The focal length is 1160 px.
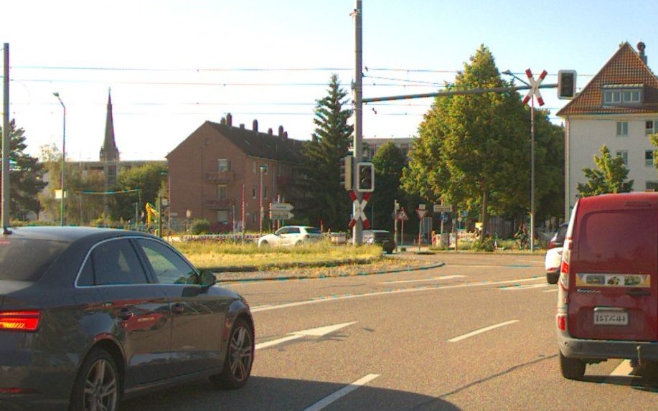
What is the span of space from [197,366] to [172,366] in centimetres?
42

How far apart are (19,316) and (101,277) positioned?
1.55 meters

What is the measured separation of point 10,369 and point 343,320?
9722mm

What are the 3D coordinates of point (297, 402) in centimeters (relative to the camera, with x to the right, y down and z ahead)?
(-26, 158, 984)

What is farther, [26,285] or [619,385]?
[619,385]

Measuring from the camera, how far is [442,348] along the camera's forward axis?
44.1 feet

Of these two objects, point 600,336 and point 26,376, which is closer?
point 26,376

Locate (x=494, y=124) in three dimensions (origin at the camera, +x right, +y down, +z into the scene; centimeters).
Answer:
(1009, -471, 7014)

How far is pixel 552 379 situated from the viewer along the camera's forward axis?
36.3ft

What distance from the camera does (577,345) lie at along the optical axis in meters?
10.3

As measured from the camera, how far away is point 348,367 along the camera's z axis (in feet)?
39.0

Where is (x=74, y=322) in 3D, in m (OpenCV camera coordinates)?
(-1.62, 0.72, 7.66)

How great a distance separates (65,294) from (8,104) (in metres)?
47.1

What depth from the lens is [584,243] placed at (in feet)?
33.8

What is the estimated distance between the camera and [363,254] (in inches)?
1445

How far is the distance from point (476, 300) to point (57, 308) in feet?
44.6

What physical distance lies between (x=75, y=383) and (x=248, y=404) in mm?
2246

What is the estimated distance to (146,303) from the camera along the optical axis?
28.5ft

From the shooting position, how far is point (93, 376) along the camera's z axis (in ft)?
26.2

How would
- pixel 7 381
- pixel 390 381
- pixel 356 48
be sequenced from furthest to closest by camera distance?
pixel 356 48 > pixel 390 381 > pixel 7 381

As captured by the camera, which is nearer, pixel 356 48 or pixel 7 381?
pixel 7 381

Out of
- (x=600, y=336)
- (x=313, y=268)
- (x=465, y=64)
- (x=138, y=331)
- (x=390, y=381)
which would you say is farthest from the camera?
(x=465, y=64)

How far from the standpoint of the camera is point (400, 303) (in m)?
19.5
